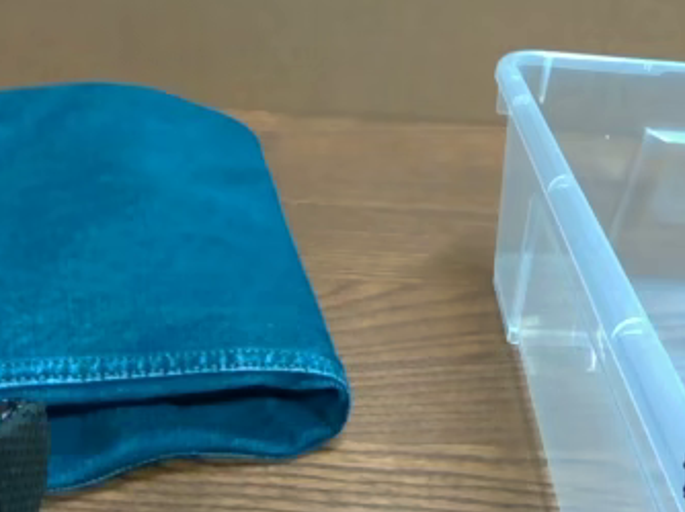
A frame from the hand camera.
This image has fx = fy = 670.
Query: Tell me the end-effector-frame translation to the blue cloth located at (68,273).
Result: Left: 5.3 in, then down: 3.5 in, then forward: 7.3 in.
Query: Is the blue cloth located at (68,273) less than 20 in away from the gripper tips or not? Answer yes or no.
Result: Yes.
